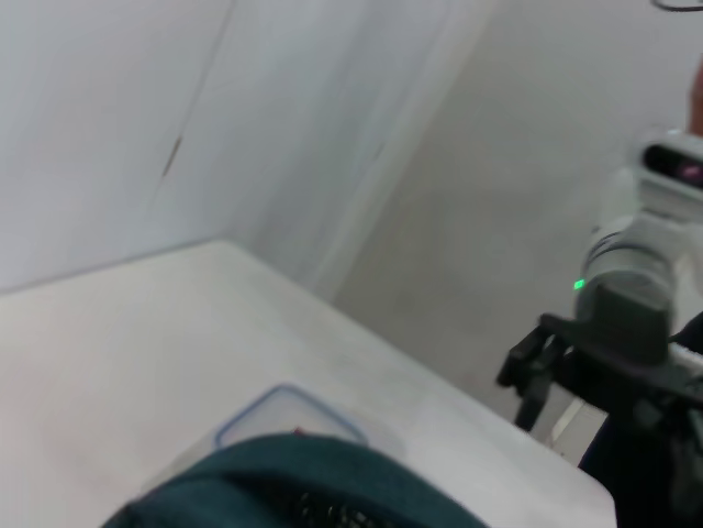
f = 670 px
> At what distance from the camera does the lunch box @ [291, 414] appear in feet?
2.0
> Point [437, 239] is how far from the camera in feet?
5.9
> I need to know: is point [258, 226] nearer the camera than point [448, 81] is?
yes
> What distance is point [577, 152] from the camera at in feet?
5.4
